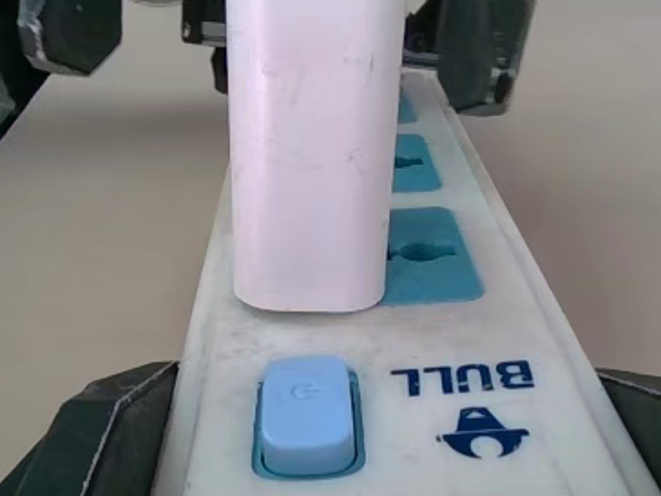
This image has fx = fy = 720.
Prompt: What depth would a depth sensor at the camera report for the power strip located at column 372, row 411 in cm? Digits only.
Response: 8.4

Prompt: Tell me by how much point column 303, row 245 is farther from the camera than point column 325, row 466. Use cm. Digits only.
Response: 2.2

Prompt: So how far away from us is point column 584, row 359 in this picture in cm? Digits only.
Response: 9.3

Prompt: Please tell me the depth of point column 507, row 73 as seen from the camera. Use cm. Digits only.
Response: 12.9

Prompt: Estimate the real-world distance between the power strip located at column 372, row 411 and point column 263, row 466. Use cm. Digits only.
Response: 1.5

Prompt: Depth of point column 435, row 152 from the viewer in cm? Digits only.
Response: 16.1

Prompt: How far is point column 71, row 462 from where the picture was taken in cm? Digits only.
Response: 6.7

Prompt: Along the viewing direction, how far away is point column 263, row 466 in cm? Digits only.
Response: 7.7

